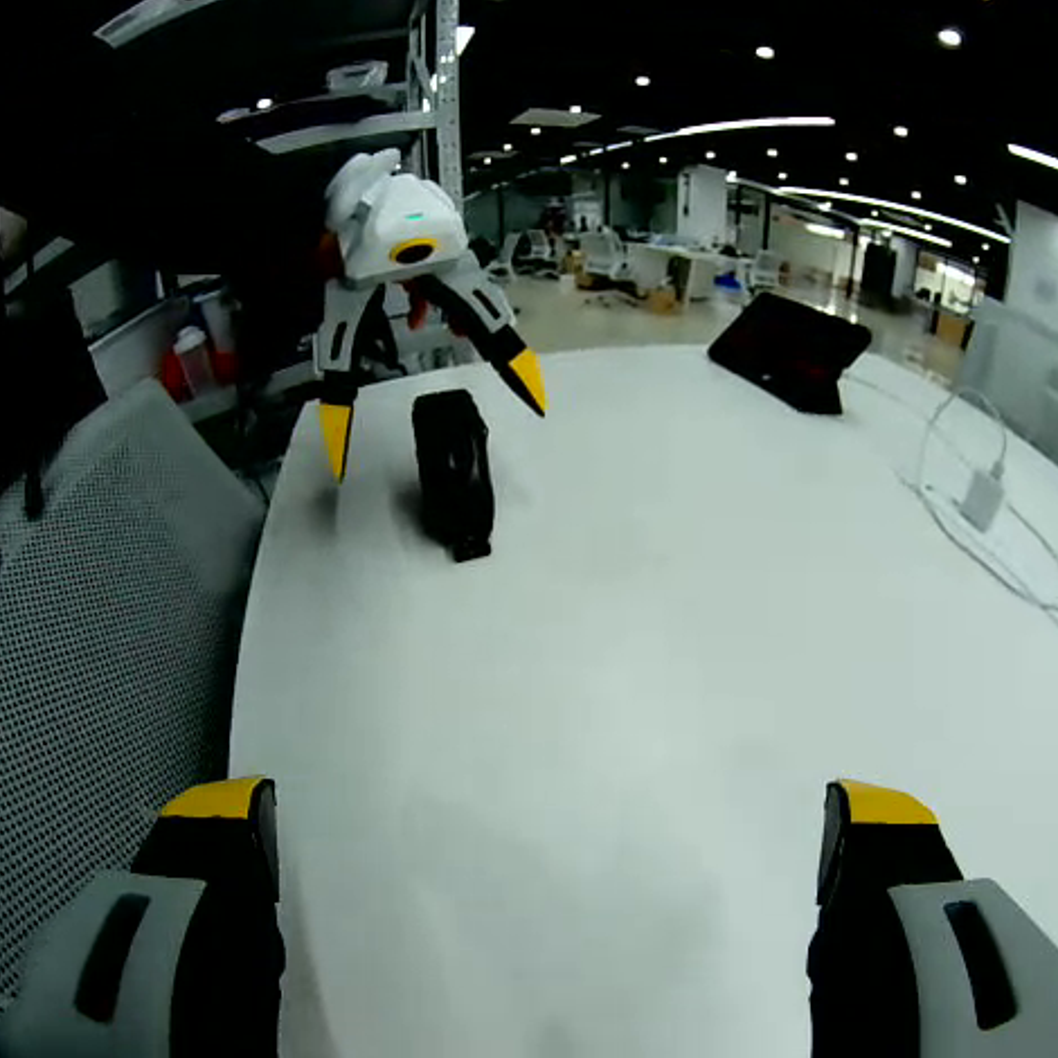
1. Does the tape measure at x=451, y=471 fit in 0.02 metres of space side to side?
no
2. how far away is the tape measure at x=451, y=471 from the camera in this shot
28.9 centimetres from the camera.
